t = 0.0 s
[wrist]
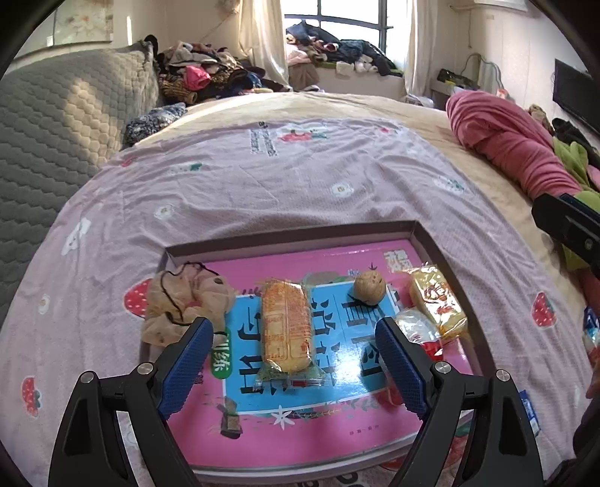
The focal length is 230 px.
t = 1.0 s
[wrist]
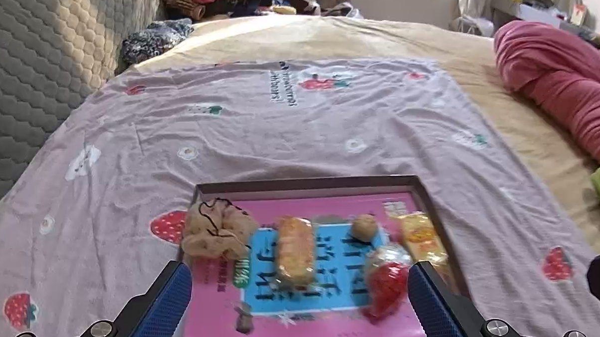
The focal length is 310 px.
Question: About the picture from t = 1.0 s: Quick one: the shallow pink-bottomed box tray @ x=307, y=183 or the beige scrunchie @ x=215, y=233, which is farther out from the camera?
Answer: the shallow pink-bottomed box tray

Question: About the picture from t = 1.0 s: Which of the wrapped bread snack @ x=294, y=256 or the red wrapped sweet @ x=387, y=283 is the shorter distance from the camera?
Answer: the red wrapped sweet

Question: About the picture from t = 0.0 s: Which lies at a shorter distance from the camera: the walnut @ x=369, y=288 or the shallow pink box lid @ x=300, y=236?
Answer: the walnut

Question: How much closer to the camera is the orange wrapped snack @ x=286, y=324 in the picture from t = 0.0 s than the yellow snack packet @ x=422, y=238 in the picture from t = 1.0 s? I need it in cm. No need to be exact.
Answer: 15cm

